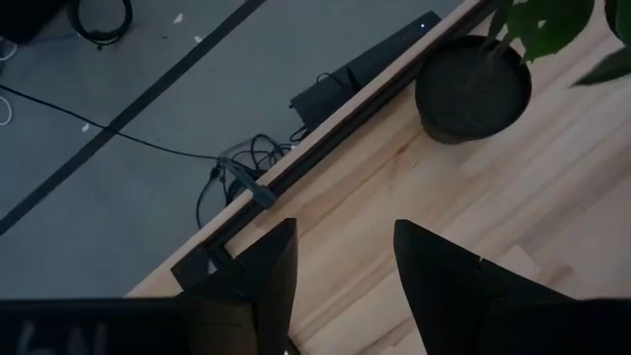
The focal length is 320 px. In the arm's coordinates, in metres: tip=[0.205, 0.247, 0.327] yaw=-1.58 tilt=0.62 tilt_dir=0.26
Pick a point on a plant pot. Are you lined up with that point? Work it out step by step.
Plant pot: pixel (473, 89)
Going straight down, the gripper lands at: (372, 255)
Error right in the image ≈ 0.126 m
Error up in the image ≈ 0.184 m
Image right, in the arm's axes = (cos(yaw), sin(yaw)) = (cos(-1.58), sin(-1.58)) = (-0.009, -1.000)
Image up, in the arm's axes = (-sin(yaw), cos(yaw)) = (1.000, -0.009)
Move = error right × image right + error up × image up = 0.126 × (-0.009, -1.000) + 0.184 × (1.000, -0.009) = (0.183, -0.128) m
New position = tip + move = (0.205, 0.247) + (0.183, -0.128) = (0.388, 0.119) m
Distance to move = √(0.183² + (-0.128)²) = 0.223 m
Lined up (within 0.02 m)? 0.223 ≥ 0.02, so no
